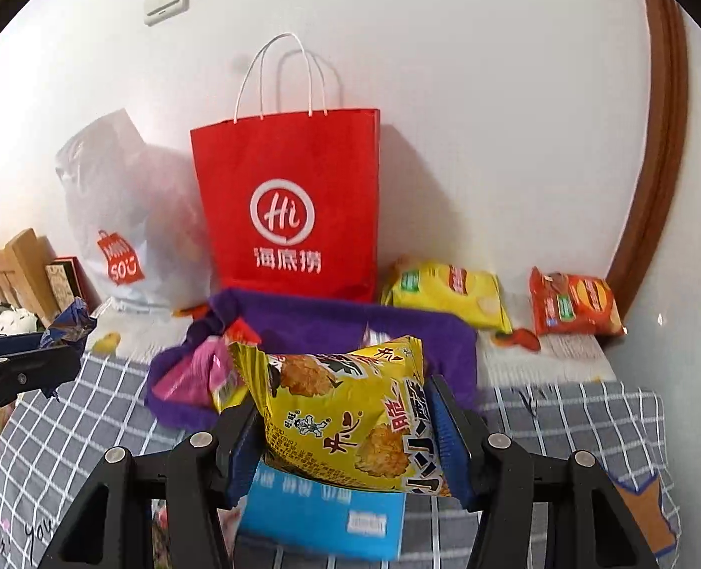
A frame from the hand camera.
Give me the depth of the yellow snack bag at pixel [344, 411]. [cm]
Its depth is about 8.4 cm.
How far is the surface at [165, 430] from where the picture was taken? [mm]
It's about 261 mm away.
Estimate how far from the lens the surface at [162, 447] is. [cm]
I'd say 24.4 cm.
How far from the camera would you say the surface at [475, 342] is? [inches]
13.8 in, roughly.
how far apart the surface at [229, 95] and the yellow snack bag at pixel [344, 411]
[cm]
approx 45.5 cm
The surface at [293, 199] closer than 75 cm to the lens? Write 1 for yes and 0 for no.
1
